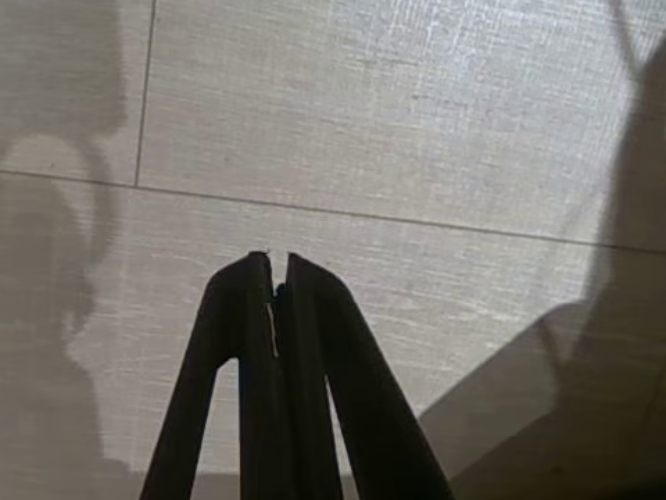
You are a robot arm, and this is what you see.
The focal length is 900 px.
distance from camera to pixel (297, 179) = 0.441 metres
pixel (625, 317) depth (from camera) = 0.487 metres
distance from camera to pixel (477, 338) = 0.481 metres
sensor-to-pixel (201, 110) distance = 0.424 metres
